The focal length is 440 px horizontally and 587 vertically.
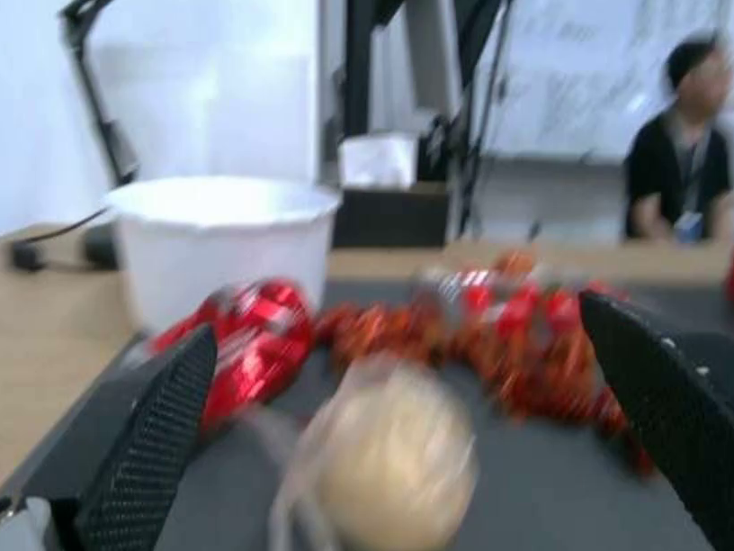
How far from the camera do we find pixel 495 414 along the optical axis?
12.51 inches

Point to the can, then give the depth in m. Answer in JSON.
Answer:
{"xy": [255, 341], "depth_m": 0.311}

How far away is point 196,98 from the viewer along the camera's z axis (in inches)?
30.57

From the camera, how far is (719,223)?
6.690ft

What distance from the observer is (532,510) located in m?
0.24

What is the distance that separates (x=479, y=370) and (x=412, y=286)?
0.21 metres

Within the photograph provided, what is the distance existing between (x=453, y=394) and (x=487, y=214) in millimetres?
2768

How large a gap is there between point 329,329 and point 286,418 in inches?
3.77

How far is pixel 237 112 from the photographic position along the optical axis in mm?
771

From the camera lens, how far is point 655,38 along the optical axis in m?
2.59

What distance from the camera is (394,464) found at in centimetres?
20.1

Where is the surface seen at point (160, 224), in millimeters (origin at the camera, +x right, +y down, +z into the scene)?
(-175, -32, 368)

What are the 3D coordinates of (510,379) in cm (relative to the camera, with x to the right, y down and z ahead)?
(10.9, 5.9, 33.1)

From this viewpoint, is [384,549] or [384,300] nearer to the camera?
[384,549]

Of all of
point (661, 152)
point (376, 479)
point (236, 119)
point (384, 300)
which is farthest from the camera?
point (661, 152)

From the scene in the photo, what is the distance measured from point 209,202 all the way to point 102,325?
7.02 inches

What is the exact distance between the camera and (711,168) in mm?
2021

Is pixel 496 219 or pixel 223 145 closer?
pixel 223 145
